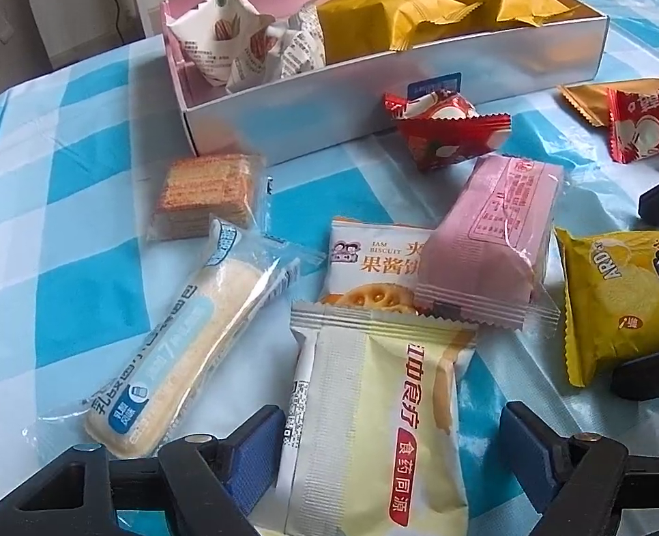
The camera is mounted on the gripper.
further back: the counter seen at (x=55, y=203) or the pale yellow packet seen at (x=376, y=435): the counter
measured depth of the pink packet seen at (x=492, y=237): 0.162 metres
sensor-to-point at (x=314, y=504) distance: 0.127 metres
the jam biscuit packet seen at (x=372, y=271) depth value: 0.189 metres
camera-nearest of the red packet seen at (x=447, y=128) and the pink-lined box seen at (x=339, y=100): the red packet
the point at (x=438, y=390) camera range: 0.143 metres
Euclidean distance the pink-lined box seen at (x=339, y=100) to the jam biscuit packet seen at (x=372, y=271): 0.099 metres
